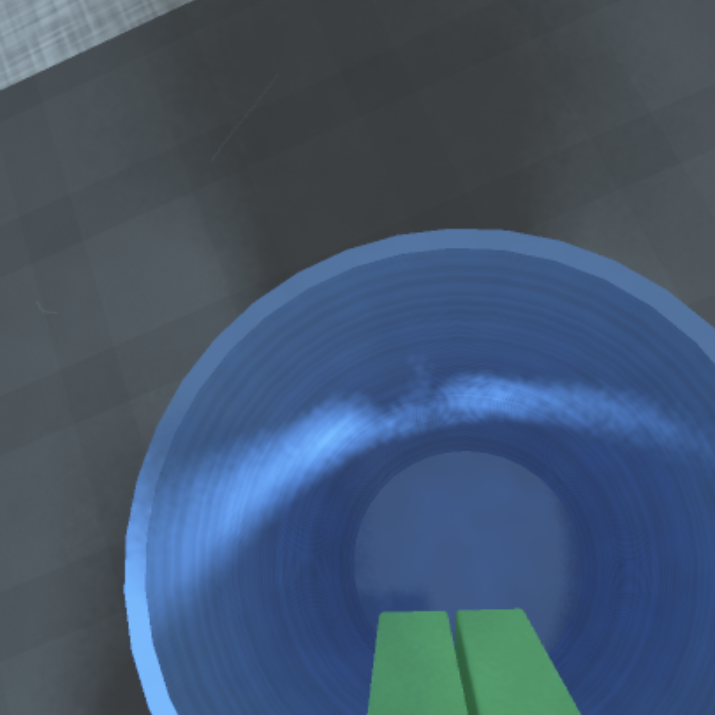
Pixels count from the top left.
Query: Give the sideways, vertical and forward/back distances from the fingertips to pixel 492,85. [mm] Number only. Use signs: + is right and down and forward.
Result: (26, -94, 140)
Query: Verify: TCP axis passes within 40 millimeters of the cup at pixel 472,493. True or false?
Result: true
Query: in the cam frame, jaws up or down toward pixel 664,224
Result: up
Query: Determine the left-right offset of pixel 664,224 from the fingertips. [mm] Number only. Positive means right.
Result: 68
